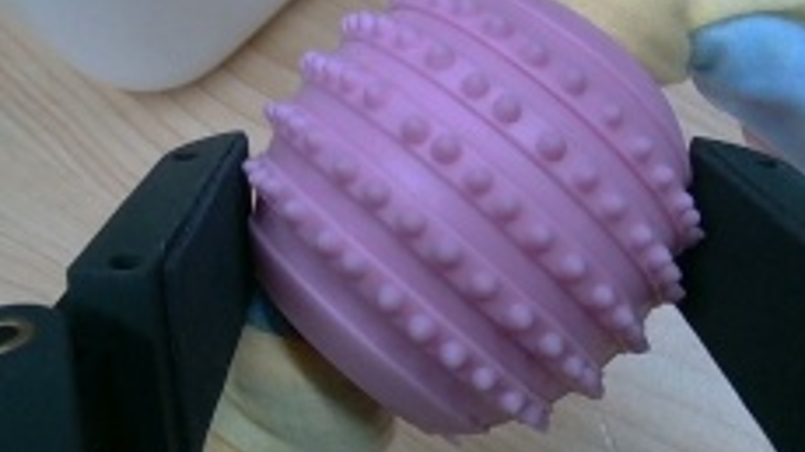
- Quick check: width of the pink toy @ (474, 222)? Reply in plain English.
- Roughly 48 millimeters.
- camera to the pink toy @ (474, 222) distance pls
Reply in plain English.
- 78 millimeters from the camera.
